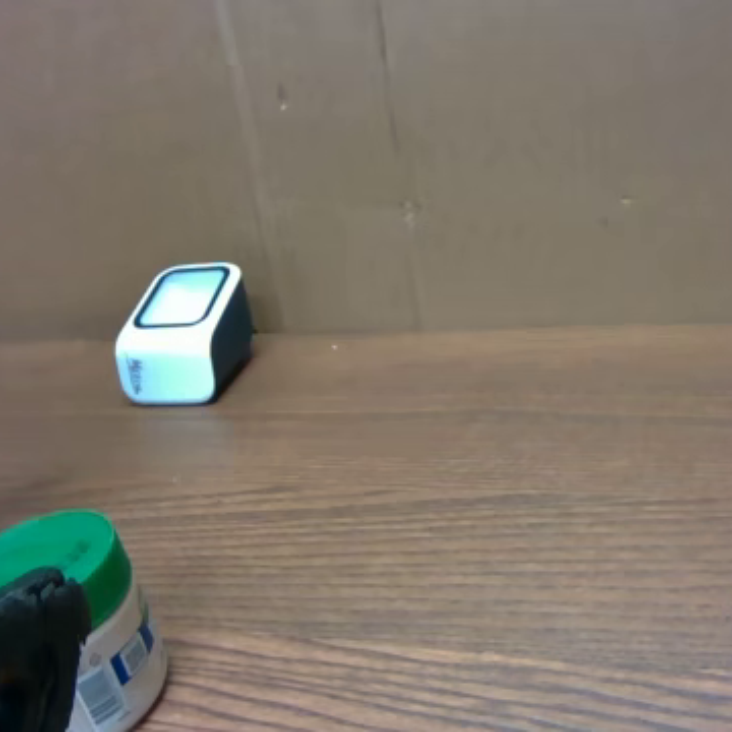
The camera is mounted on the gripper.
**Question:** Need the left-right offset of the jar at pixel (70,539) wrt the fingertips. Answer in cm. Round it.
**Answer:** Left 15 centimetres.

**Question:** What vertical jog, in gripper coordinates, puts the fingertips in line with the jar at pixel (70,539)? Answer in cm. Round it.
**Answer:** Down 11 centimetres.

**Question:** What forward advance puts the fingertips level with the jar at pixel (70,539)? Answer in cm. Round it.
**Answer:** 15 centimetres.

